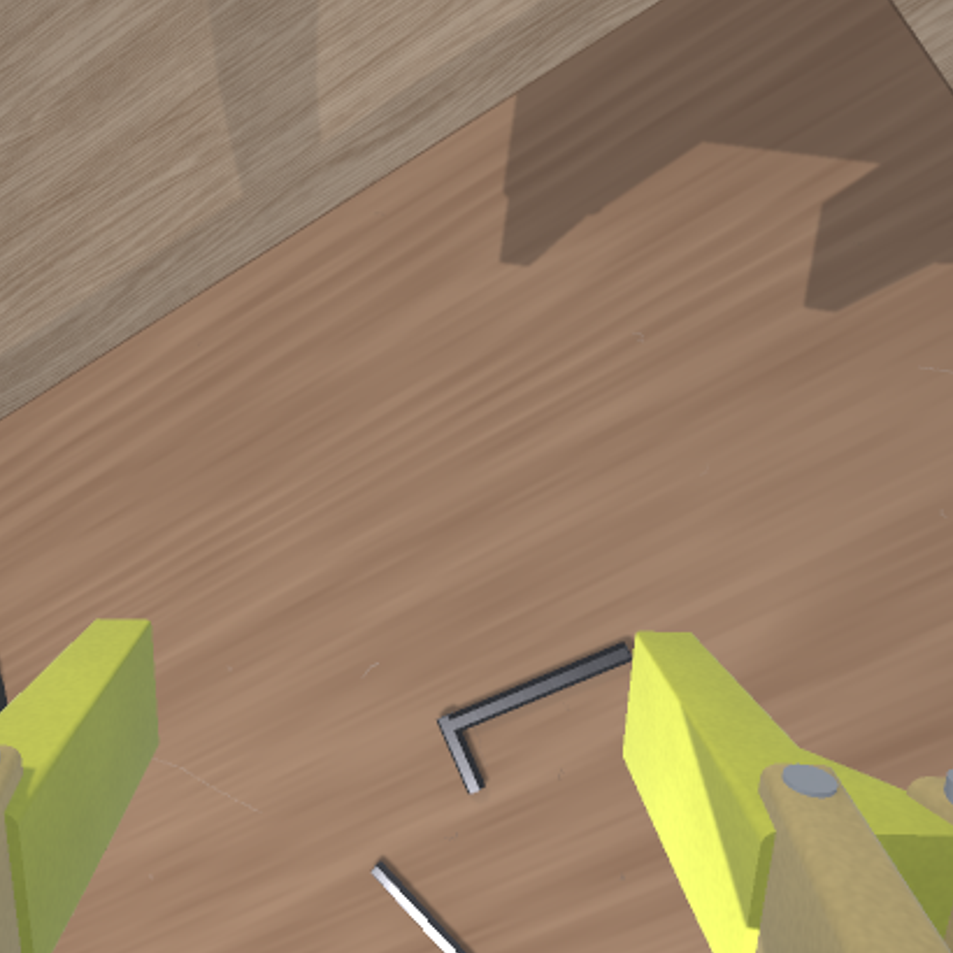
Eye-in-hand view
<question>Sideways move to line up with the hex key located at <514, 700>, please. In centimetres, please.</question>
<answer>Right 3.6 cm.</answer>
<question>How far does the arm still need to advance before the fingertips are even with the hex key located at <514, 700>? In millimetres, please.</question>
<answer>126 mm.</answer>
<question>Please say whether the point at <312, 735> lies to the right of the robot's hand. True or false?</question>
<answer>False.</answer>
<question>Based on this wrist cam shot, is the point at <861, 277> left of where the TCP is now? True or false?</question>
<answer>False.</answer>
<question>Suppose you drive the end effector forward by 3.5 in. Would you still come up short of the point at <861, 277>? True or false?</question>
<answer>True.</answer>
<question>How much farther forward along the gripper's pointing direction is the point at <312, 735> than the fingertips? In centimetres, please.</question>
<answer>14.3 cm.</answer>
